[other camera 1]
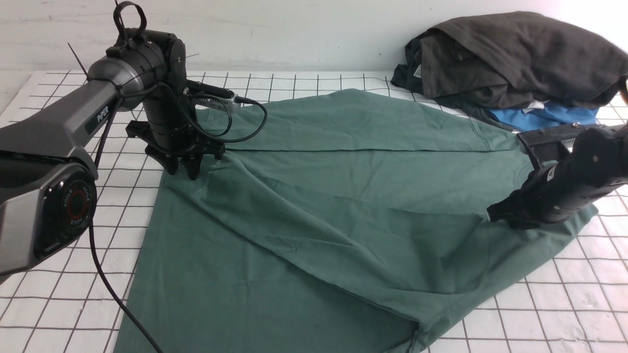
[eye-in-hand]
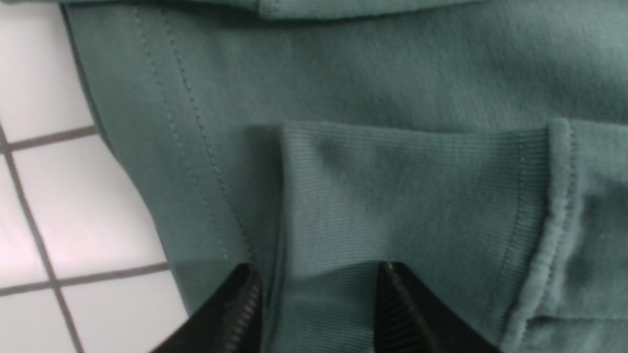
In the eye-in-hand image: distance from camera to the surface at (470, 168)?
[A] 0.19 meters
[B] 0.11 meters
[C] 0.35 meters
B

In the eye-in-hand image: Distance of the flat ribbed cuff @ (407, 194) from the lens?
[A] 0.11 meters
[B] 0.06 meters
A

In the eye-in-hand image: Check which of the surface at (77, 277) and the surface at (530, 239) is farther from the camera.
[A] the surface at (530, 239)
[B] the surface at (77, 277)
B

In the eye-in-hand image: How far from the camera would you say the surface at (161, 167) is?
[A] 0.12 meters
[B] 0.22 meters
A

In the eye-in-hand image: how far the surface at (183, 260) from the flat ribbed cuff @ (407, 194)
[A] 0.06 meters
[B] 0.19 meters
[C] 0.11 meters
A

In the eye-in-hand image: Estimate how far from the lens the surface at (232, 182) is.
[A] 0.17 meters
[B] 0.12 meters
B

